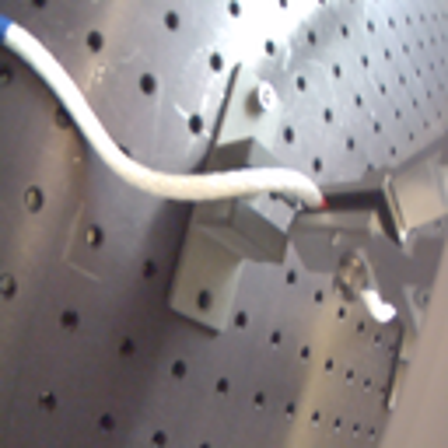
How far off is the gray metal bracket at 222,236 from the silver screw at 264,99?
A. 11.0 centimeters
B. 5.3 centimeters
B
